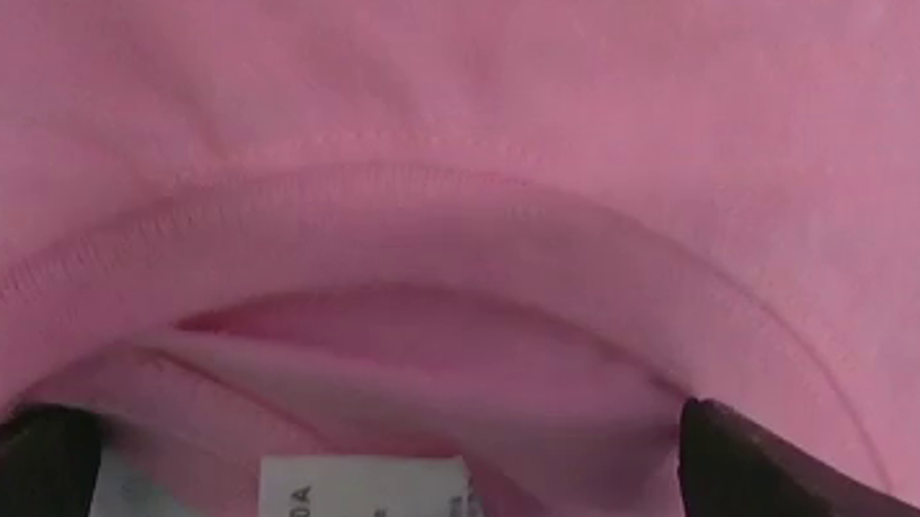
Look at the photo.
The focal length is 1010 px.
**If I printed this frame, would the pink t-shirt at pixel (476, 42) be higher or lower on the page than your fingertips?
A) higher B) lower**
A) higher

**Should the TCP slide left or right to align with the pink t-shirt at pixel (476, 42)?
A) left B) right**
B) right

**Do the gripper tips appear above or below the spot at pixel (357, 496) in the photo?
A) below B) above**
B) above

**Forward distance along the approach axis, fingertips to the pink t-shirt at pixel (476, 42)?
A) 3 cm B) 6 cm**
A) 3 cm

